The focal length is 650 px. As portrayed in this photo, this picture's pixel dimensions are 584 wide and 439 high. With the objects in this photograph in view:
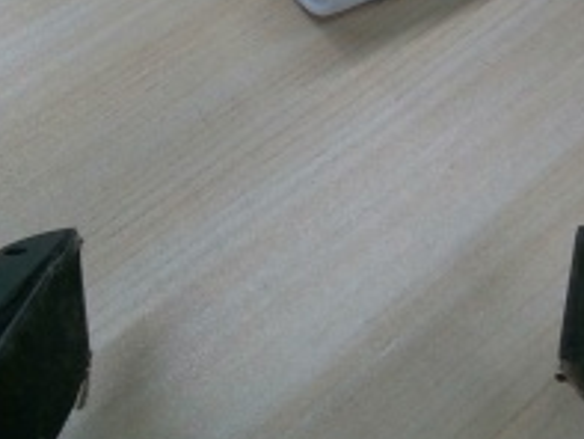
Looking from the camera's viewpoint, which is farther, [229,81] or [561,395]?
[229,81]

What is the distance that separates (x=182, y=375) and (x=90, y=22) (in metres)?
0.085

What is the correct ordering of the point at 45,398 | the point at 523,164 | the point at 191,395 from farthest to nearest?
the point at 523,164
the point at 191,395
the point at 45,398

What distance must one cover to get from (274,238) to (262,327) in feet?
0.059

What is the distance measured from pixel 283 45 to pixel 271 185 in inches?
1.41

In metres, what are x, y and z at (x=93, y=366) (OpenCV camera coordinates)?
(-0.036, 0.026, 0.115)

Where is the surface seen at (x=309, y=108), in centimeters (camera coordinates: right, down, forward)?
(0.4, -2.4, 13.9)

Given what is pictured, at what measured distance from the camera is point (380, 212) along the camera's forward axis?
129 millimetres

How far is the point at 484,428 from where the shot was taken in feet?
0.368

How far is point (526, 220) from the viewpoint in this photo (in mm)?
129

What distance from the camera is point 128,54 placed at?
0.144 meters

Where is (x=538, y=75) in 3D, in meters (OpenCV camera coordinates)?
(0.055, -0.032, 0.145)

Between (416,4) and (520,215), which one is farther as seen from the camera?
(416,4)

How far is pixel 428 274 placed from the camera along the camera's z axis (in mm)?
124

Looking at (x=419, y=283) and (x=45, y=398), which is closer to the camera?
(x=45, y=398)

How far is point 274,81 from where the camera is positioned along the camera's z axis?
0.142 metres

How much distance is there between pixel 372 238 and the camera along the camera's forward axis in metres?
0.127

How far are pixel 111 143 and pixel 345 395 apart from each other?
2.74 inches

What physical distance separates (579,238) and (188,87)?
0.087 metres

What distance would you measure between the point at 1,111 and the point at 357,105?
3.02 inches

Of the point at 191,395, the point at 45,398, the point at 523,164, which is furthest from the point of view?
the point at 523,164

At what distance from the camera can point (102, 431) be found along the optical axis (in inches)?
4.32

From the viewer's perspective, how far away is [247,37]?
0.482 feet
